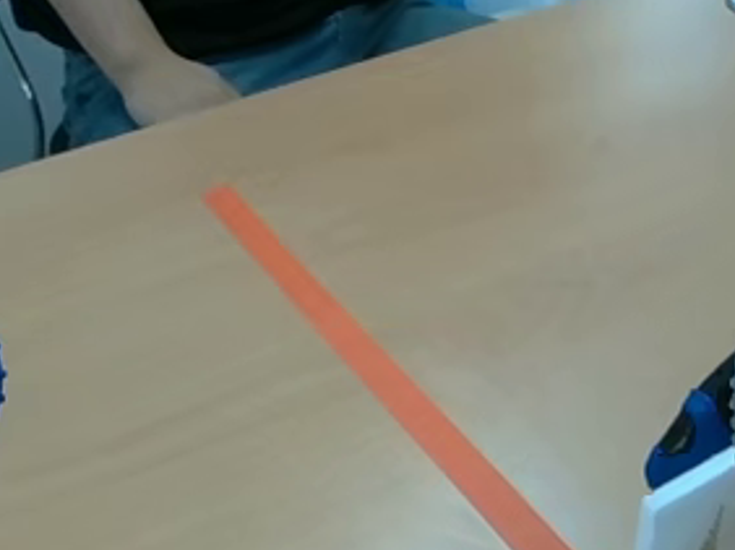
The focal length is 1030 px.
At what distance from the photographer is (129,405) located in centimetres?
45.9

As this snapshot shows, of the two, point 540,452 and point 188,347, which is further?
point 188,347

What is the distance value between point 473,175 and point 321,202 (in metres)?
0.091

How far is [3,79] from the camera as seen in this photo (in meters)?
1.071

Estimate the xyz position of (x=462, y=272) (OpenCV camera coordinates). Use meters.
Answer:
(0.048, -0.001, 0.535)

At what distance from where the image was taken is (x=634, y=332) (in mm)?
496

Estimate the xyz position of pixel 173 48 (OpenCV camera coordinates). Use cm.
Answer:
(-18.0, -20.9, 94.2)

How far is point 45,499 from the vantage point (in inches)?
16.34

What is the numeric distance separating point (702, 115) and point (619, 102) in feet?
0.169

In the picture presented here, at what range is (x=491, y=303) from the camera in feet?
1.685

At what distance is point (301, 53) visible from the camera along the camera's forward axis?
99.7 centimetres

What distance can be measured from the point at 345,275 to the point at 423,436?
4.74 inches

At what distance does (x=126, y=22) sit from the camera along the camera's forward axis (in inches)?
33.22

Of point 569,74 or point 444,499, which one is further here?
point 569,74

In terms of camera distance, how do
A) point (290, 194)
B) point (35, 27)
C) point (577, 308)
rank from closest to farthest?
point (577, 308) → point (290, 194) → point (35, 27)

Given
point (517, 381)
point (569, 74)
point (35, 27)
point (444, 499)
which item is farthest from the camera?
point (35, 27)

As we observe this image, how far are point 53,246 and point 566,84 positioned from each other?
0.354 meters

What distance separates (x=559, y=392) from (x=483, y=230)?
128 mm

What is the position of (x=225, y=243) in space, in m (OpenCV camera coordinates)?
(-0.078, -0.017, 0.558)

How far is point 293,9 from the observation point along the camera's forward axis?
0.976 m

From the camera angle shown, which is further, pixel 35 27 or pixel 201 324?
pixel 35 27

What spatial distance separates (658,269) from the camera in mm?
535
